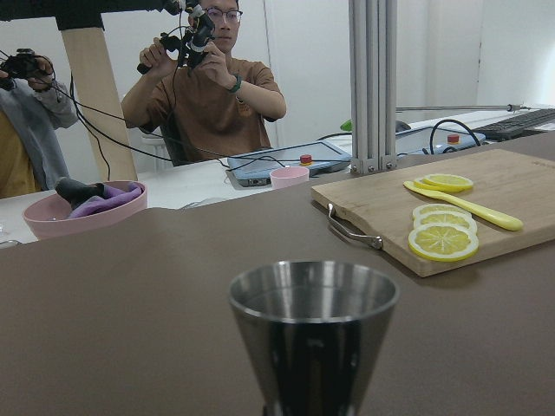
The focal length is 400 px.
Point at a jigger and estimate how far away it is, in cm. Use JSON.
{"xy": [342, 301], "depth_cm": 22.3}
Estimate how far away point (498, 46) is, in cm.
221.4
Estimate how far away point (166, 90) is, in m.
1.496
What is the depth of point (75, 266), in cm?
43.7
